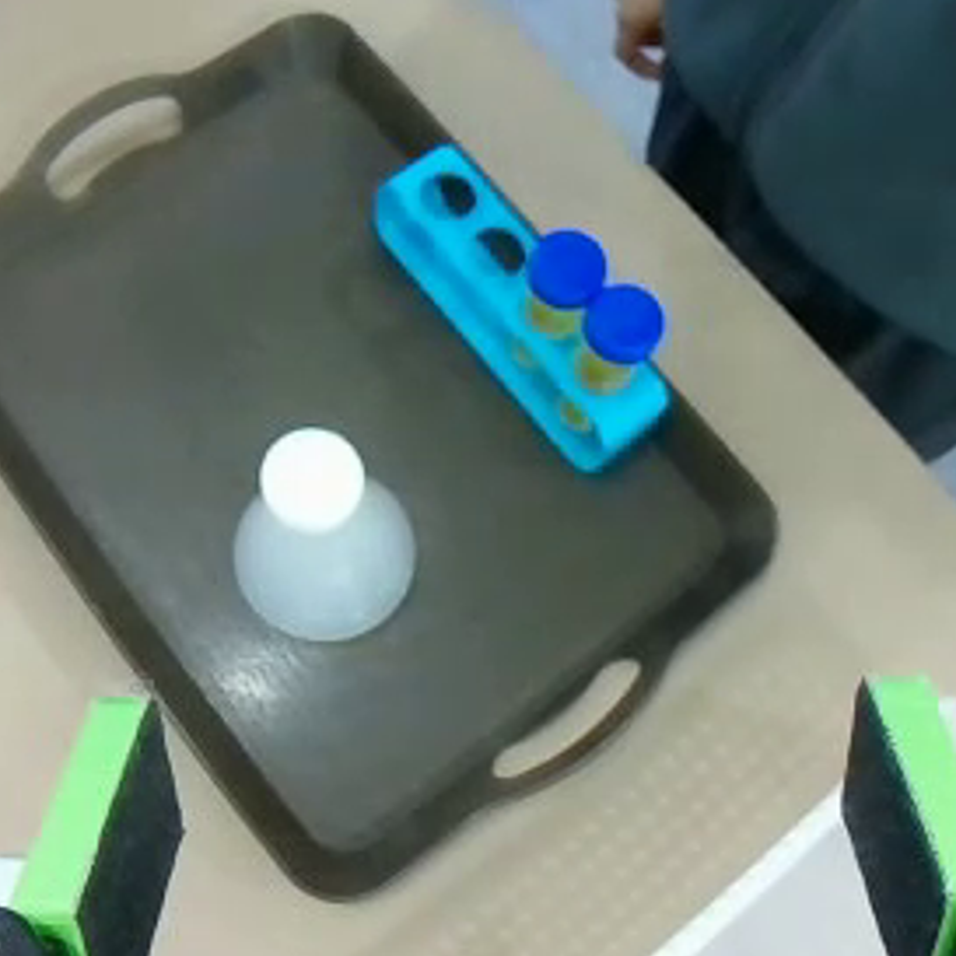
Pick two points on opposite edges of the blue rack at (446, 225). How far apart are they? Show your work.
True size ~ 17.2 cm
Opposite edges: (396, 172), (633, 439)
Size in the image = sqrt((633 - 396)**2 + (439 - 172)**2) = 357 px
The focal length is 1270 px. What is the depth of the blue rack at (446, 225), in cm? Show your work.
Distance from the camera = focal length * true size / size in the image = 1270 * 17.2 / 357 = 61.2 cm
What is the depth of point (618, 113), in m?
1.788
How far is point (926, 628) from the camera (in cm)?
61.4
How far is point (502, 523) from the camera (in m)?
0.610
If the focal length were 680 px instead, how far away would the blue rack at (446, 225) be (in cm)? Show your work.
Distance from the camera = focal length * true size / size in the image = 680 * 17.2 / 357 = 32.8 cm
